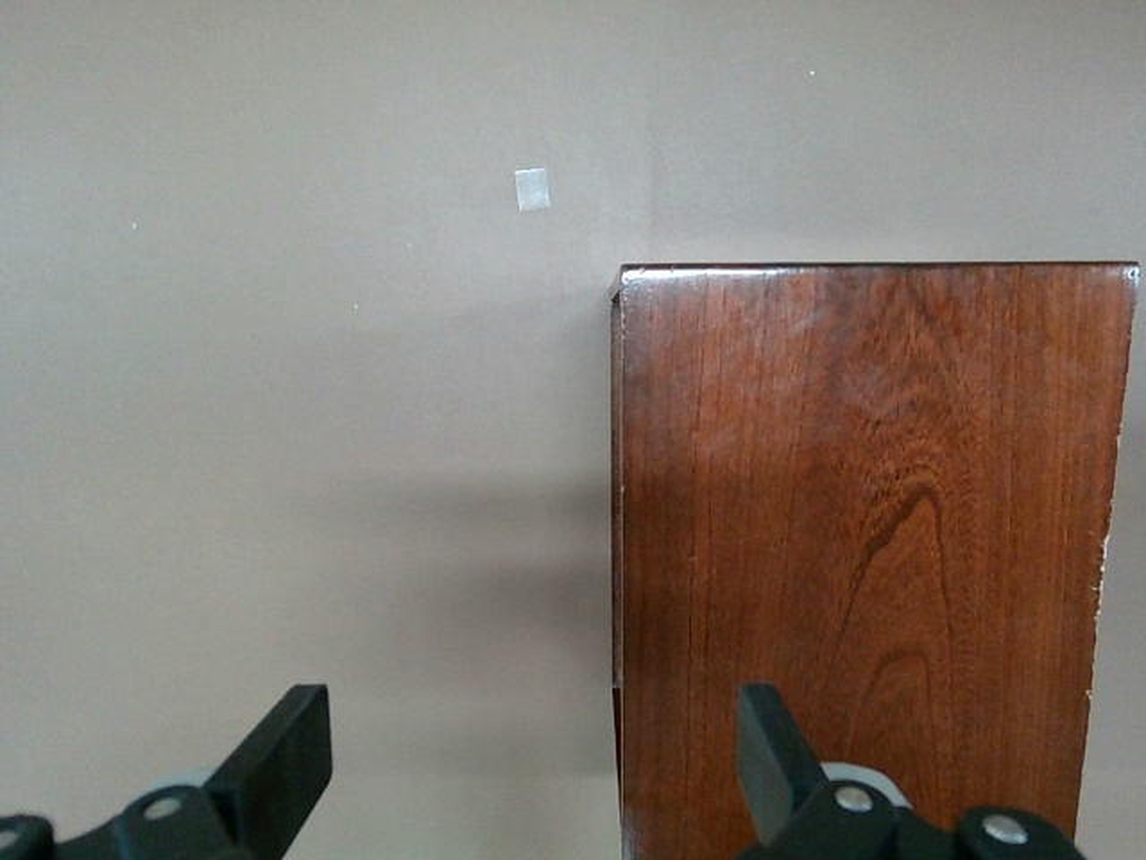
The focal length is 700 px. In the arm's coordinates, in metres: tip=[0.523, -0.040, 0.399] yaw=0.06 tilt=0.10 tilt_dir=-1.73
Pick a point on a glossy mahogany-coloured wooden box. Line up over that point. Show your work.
Glossy mahogany-coloured wooden box: pixel (865, 452)
Where the gripper would land: (575, 424)
Offset right in the image ~ 0.154 m
Offset up in the image ~ 0.017 m (measured in the arm's xy plane; from this camera angle, the point appears below the landing spot)
Image right, in the arm's axes = (cos(yaw), sin(yaw)) = (cos(0.06), sin(0.06)) = (0.998, 0.060)
Image up, in the arm's axes = (-sin(yaw), cos(yaw)) = (-0.060, 0.998)
Move = offset right * image right + offset up * image up = 0.154 * (0.998, 0.060) + 0.017 * (-0.060, 0.998) = (0.153, 0.026) m
Goal = tip + move = (0.523, -0.040) + (0.153, 0.026) = (0.676, -0.014) m
Distance to move = sqrt(0.153**2 + 0.026**2) = 0.155 m
Lined up already (within 0.02 m)? 0.155 >= 0.02, so no
